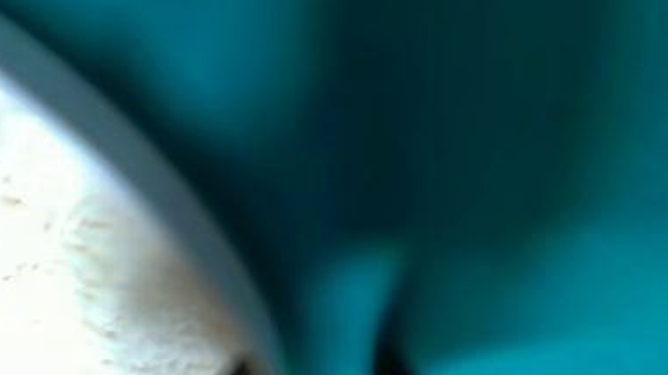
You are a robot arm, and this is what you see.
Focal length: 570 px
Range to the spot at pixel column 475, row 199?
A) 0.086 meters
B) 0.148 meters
A
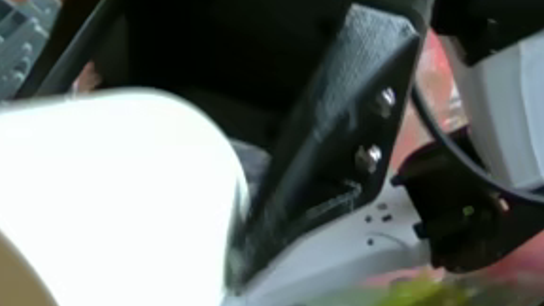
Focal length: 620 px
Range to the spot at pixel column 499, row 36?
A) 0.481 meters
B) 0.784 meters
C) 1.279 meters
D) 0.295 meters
D
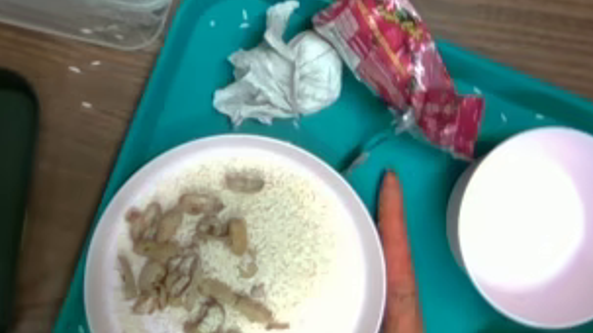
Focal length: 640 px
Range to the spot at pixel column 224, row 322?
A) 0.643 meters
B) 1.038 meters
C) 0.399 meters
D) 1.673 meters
C
